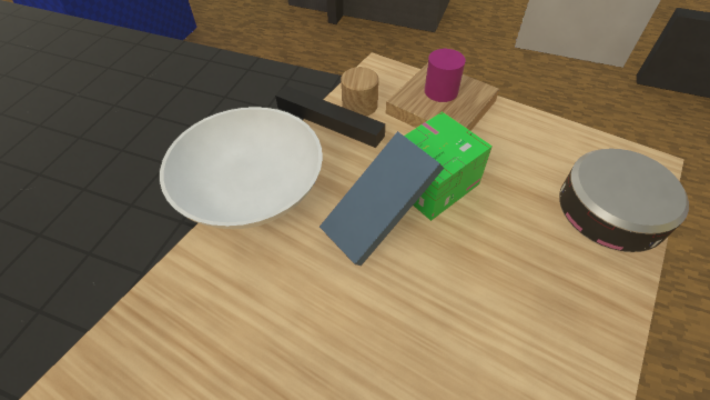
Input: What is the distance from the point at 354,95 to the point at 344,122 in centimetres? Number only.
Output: 3.0
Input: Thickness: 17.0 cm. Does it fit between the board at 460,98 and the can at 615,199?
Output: No.
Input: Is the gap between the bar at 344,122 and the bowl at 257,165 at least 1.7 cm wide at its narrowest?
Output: Yes.
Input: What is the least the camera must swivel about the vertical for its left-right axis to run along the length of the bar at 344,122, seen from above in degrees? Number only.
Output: 31
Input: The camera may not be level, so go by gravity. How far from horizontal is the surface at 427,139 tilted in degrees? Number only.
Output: 0
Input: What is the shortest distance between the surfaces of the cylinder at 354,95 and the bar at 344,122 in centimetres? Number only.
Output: 0.8
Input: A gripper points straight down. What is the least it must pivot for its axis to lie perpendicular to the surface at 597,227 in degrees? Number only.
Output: 90
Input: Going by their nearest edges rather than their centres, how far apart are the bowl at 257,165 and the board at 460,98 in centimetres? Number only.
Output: 9.2
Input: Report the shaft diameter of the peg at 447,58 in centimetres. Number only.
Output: 3.4
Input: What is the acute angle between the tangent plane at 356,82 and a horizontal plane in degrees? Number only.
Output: 1
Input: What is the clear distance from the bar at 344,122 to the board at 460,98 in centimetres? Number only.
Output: 2.8
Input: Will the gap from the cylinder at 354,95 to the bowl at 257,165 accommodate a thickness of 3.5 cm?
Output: Yes.
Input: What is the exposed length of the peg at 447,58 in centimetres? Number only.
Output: 3.7
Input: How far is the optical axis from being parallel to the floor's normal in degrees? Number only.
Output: 38
